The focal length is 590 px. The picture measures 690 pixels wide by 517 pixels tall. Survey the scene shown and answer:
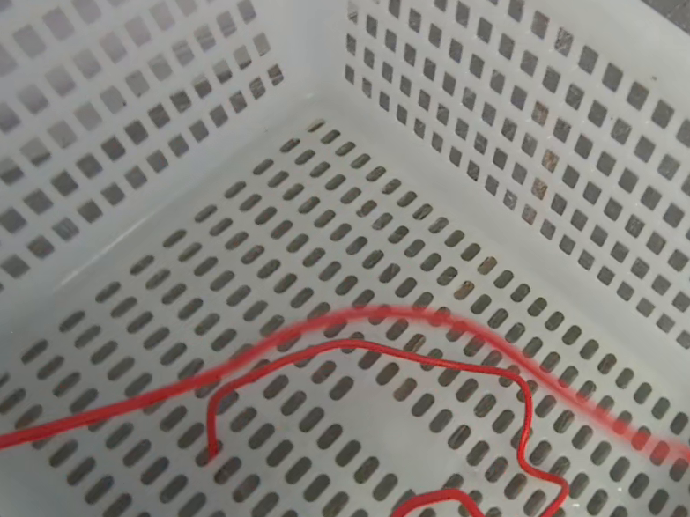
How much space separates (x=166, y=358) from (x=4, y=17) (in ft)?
0.372

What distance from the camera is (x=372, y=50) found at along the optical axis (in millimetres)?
272

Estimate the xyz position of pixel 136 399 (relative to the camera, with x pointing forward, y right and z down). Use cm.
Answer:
(24.9, -7.3, 5.1)

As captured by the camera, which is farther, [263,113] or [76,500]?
[263,113]

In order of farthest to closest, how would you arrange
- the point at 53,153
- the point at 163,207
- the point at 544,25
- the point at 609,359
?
the point at 163,207
the point at 53,153
the point at 609,359
the point at 544,25

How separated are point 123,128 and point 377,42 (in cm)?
10.3

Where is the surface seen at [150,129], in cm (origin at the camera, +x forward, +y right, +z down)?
(28.0, -7.1, -4.6)

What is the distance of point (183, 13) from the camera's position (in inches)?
10.71

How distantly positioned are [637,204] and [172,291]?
18.8cm

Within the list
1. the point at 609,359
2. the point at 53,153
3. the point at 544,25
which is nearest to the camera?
the point at 544,25

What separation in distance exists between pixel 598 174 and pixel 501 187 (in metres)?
0.048

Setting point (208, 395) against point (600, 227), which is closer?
point (600, 227)

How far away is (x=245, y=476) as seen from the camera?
0.232 metres

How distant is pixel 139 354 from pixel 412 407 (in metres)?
0.106

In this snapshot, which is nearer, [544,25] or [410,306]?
[544,25]

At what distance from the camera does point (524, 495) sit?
21.0 cm

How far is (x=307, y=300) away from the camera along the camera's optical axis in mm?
262

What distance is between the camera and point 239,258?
0.906 feet

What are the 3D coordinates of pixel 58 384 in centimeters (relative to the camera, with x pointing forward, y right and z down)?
(26.0, -10.1, 4.6)

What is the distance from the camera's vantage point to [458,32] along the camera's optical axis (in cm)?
23.0

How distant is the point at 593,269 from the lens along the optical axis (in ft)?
0.760

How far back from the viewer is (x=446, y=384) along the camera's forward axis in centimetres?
23.8

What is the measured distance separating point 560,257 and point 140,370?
170 millimetres
